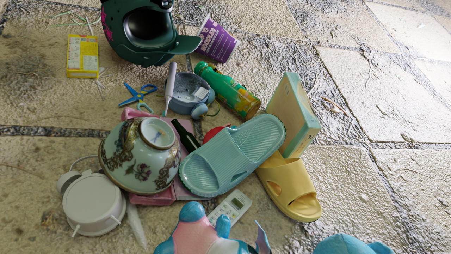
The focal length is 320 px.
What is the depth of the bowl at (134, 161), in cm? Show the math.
Opposite edges: (98, 156), (180, 156)
True span ≈ 15.8 cm
Span in the image = 180 − 98 = 82 px
Distance from the camera = focal length × true span / span in the image = 320 × 15.8 / 82 = 61.7 cm
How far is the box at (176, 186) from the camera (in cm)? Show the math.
Opposite edges: (156, 115), (156, 205)
True span ≈ 20.0 cm
Span in the image = 205 − 115 = 90 px
Distance from the camera = focal length × true span / span in the image = 320 × 20.0 / 90 = 71.1 cm
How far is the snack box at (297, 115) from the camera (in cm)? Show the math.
Opposite edges: (286, 71), (298, 158)
True span ≈ 22.3 cm
Span in the image = √((298 − 286)² + (158 − 71)²) = 88 px
Distance from the camera = focal length × true span / span in the image = 320 × 22.3 / 88 = 81.1 cm
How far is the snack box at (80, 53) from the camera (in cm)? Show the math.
Opposite edges: (82, 34), (82, 77)
True span ≈ 11.4 cm
Span in the image = 77 − 34 = 43 px
Distance from the camera = focal length × true span / span in the image = 320 × 11.4 / 43 = 84.8 cm
